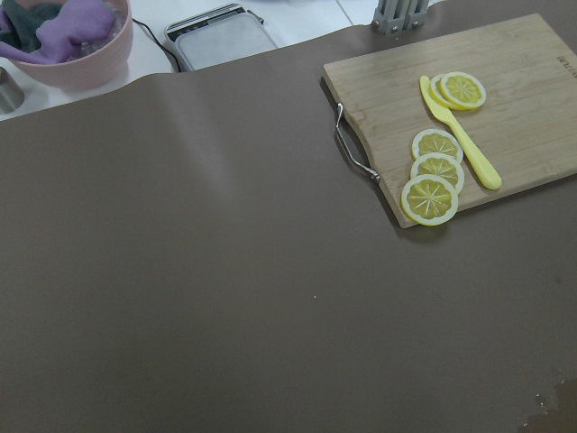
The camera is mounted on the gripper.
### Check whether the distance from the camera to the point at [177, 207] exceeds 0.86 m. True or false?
False.

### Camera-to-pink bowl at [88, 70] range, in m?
0.575 m.

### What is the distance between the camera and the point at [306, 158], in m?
0.491 m.

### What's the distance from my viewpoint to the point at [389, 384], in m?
0.383 m.

